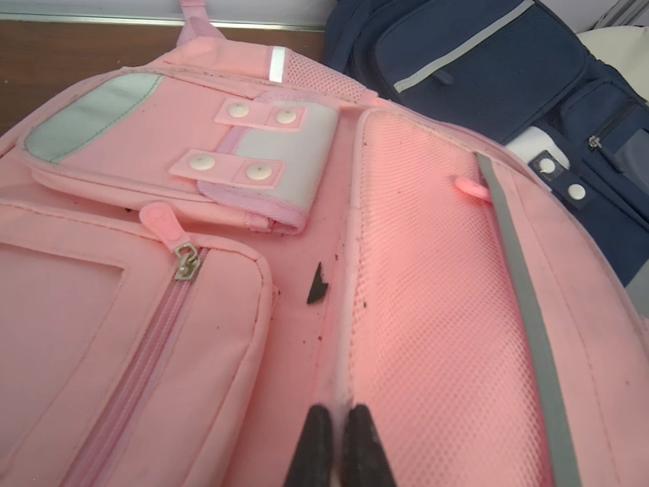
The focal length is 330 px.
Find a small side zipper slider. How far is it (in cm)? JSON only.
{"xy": [158, 217], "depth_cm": 15.9}
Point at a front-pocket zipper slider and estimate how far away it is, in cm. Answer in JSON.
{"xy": [594, 139], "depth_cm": 30.3}
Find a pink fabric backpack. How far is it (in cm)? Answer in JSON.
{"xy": [224, 248], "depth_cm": 15.9}
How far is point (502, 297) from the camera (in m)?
0.146
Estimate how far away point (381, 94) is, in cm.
30.4
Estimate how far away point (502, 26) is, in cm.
33.4
